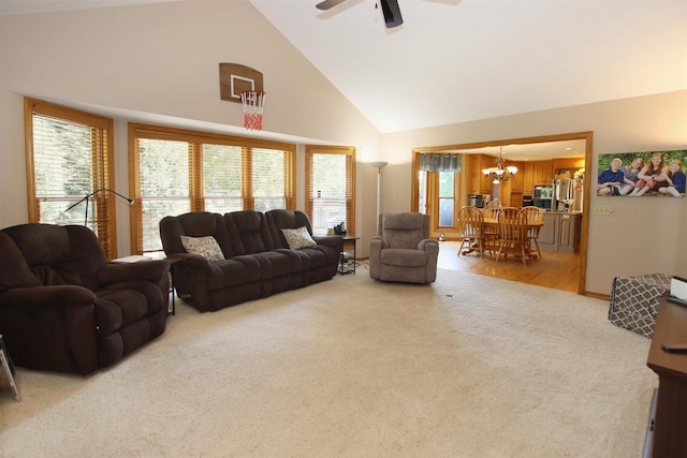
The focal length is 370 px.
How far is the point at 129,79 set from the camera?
3.71 m

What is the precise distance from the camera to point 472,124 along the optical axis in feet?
18.5

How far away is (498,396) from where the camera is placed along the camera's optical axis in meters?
2.35

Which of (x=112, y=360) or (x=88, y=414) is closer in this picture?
(x=88, y=414)

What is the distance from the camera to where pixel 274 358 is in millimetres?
2854

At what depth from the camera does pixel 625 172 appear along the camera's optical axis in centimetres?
430

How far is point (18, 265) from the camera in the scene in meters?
2.69

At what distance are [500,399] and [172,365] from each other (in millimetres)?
2313

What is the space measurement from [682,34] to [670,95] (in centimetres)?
81

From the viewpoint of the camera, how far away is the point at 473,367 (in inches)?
108

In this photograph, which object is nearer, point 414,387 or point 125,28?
point 414,387

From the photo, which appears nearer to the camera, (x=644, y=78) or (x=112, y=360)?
(x=112, y=360)

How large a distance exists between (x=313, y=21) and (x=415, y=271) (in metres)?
3.47

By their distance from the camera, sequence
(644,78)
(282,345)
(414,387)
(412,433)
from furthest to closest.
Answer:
1. (644,78)
2. (282,345)
3. (414,387)
4. (412,433)

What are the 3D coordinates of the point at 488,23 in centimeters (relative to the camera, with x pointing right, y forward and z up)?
(153, 387, 217)

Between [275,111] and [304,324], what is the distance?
3057 millimetres

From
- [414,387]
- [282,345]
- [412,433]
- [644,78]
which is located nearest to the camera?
[412,433]

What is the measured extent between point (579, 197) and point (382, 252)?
6562mm

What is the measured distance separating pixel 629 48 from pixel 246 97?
4.26 m

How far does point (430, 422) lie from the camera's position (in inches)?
82.5

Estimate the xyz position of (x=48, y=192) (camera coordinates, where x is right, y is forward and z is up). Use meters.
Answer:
(-2.87, 3.58, 0.36)

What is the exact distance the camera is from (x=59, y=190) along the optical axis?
3.69 meters

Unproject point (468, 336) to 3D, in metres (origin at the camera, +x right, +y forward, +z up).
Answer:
(1.13, 3.33, -0.97)
